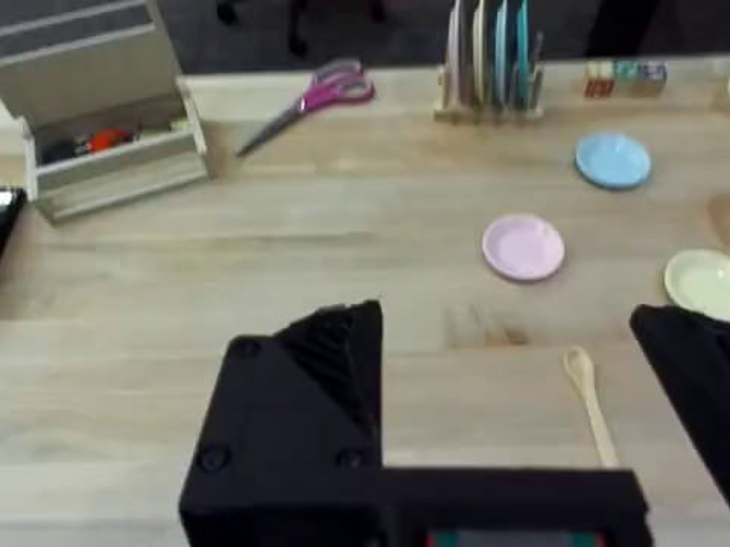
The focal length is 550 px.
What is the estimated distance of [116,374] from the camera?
50.6 centimetres

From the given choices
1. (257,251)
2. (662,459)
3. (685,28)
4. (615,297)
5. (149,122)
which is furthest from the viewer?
(685,28)

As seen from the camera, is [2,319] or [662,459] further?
[2,319]

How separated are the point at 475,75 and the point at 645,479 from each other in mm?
422

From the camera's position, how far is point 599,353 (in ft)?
1.595

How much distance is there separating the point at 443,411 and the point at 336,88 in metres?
0.423

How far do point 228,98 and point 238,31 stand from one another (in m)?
1.719

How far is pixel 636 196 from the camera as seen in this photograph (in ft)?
1.903

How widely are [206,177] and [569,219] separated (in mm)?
398

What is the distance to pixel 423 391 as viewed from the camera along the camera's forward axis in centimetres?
47.7

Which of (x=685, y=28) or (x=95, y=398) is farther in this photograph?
(x=685, y=28)

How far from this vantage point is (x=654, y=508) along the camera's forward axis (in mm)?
416

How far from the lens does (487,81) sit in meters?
0.597

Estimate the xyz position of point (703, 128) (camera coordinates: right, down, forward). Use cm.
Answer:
(39.3, -16.9, 63.2)

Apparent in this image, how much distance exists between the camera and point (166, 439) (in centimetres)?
47.0

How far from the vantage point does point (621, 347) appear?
1.602 feet

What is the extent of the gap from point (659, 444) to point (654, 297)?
14.1 cm

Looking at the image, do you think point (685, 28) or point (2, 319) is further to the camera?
point (685, 28)

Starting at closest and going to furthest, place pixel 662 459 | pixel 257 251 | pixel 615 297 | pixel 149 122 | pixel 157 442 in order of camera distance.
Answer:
pixel 662 459, pixel 157 442, pixel 615 297, pixel 257 251, pixel 149 122

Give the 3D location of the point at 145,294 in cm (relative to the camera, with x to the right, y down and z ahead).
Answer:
(-21.5, 2.0, 55.1)

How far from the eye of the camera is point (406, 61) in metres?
2.084

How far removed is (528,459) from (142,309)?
1.243 feet

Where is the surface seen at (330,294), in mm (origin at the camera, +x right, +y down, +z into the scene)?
(-33, 20, 537)
